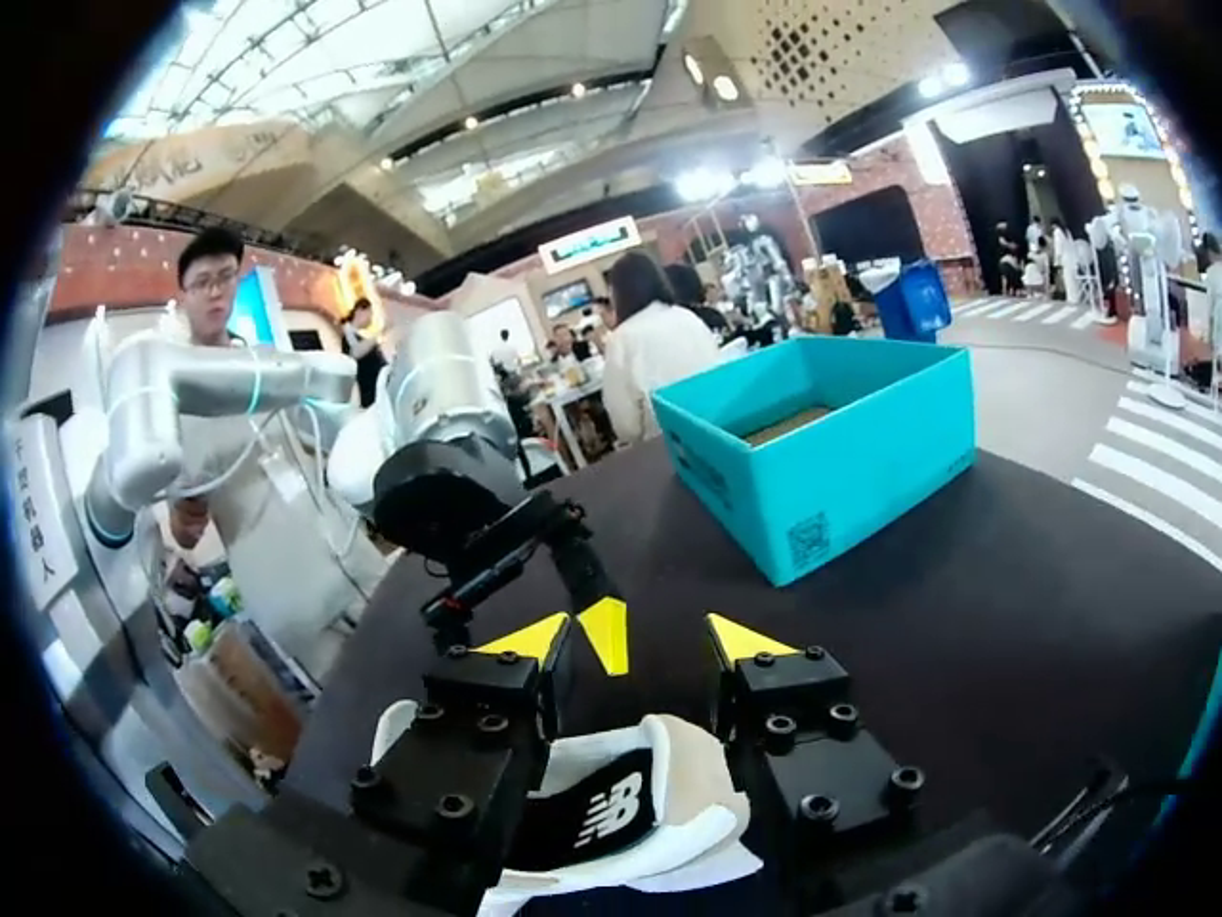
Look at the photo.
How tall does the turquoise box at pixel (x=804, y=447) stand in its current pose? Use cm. 14.0 centimeters
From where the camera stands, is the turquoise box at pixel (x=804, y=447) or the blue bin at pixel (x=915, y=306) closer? the turquoise box
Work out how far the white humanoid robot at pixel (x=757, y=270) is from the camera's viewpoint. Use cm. 380.3 centimeters
